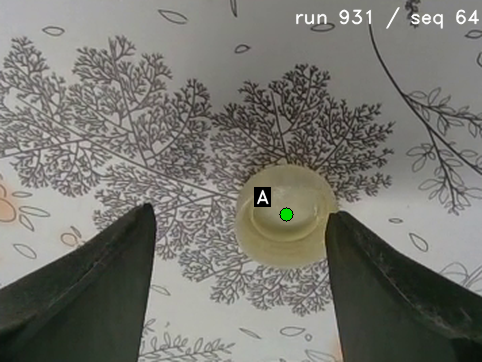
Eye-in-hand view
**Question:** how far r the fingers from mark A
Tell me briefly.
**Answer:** About 1.5cm from mark A.

